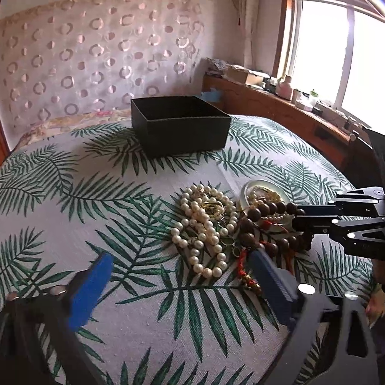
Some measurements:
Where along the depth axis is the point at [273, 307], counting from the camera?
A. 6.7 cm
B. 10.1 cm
A

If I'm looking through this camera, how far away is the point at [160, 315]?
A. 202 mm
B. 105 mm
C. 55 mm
B

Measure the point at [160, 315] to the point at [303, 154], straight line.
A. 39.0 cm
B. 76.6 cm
A

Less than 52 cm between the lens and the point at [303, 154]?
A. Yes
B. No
A

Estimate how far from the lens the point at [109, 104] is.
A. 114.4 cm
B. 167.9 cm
B

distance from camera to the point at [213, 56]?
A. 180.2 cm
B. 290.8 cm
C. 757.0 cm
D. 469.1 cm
A

